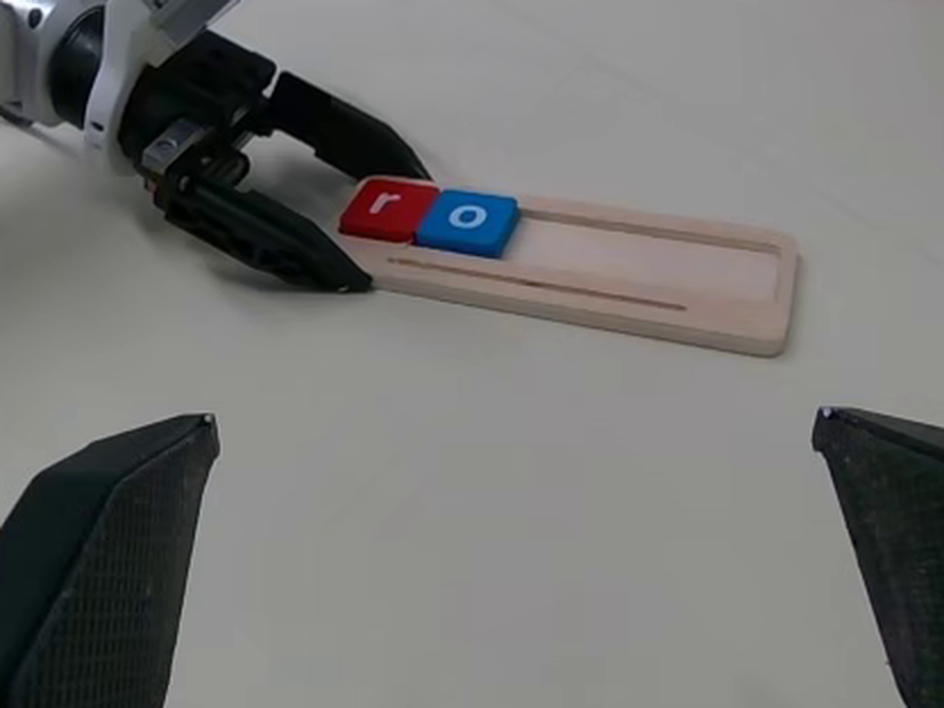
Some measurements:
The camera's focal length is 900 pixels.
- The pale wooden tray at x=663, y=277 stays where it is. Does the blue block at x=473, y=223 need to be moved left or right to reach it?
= right
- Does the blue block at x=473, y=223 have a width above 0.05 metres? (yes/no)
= no
